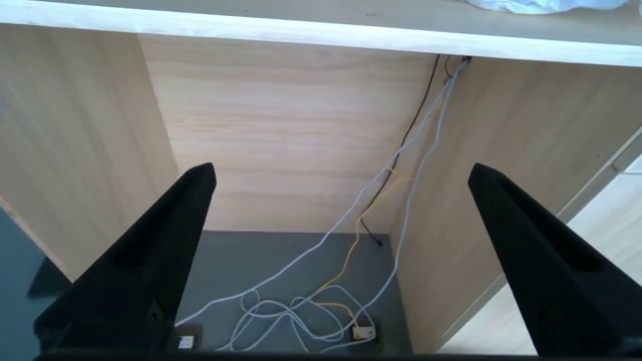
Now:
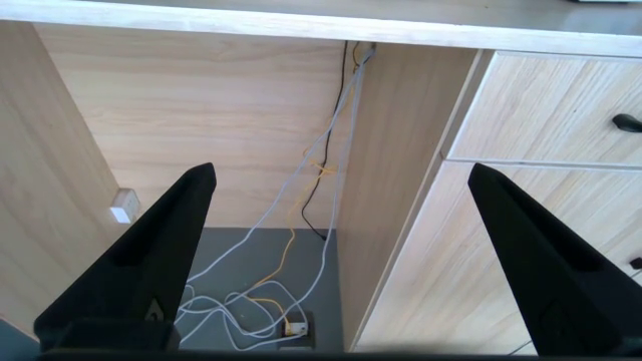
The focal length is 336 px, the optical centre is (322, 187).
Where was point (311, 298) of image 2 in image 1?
[377, 303]
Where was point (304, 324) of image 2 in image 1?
[371, 328]
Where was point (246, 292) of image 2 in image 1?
[310, 296]
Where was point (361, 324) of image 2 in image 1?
[449, 329]
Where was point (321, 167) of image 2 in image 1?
[390, 174]
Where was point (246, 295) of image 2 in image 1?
[311, 299]
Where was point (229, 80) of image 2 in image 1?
[316, 89]
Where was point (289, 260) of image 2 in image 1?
[348, 264]
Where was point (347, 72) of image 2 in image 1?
[435, 83]
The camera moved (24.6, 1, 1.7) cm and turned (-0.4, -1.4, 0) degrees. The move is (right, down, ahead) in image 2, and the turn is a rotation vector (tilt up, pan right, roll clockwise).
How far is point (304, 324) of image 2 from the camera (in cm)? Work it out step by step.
In image 1: (371, 328)
Lens distortion: small
Without the rotation = (371, 328) rotated by (0.4, 1.4, 0) degrees = (379, 326)
Shift in x = 379 - 304 = 75 px
Pixels from centre = 379 - 322 = 57 px
Depth = (focal length · move right - pixels from centre · move ahead) / shift = (336 · 24.6 - 57 · 1.7) / 75 = (8265.6 - 96.9) / 75 = 8168.7 / 75 = 108.9 cm
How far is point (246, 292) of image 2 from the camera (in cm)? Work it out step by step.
In image 1: (310, 296)
Lens distortion: small
Without the rotation = (310, 296) rotated by (0.4, 1.4, 0) degrees = (318, 293)
Shift in x = 318 - 246 = 72 px
Pixels from centre = 318 - 322 = -4 px
Depth = (focal length · move right - pixels from centre · move ahead) / shift = (336 · 24.6 - (-4) · 1.7) / 72 = (8265.6 - (-6.8)) / 72 = 8272.4 / 72 = 114.9 cm
